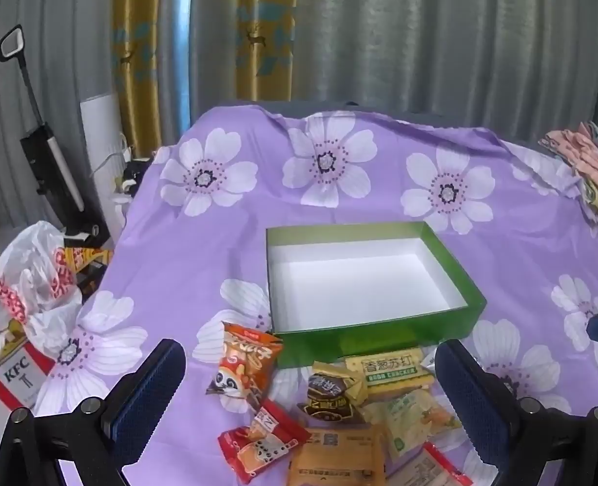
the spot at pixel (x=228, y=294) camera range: 16.4 inches
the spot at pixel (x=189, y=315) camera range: 15.3 inches
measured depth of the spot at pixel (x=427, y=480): 7.7 inches
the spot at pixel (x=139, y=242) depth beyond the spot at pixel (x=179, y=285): 3.4 inches
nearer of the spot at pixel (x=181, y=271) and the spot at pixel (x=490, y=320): The spot at pixel (x=490, y=320)
